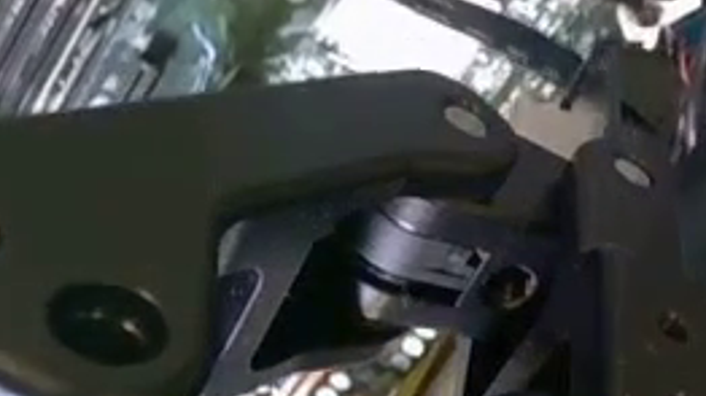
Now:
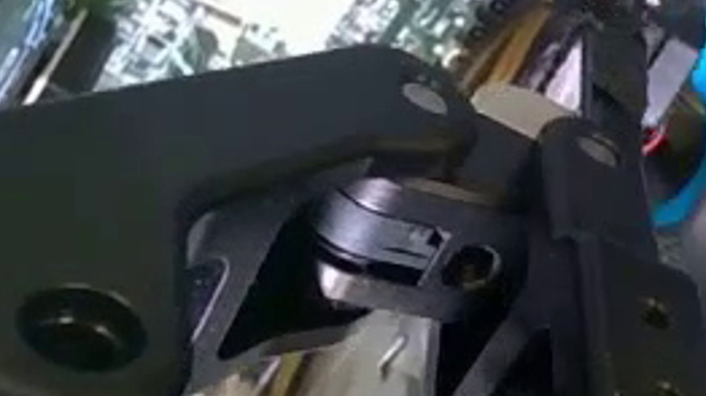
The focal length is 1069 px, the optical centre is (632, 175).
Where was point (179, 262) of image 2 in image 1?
on the gripper
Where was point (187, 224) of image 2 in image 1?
on the gripper
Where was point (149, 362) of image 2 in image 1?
on the gripper
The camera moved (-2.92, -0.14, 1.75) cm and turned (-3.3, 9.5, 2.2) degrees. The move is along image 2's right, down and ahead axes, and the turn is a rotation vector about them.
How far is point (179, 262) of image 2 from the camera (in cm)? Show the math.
In image 1: it moves with the camera, so can't triangulate
Depth ≈ 7.5 cm
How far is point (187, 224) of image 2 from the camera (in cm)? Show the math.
In image 1: it moves with the camera, so can't triangulate
Depth ≈ 7.8 cm
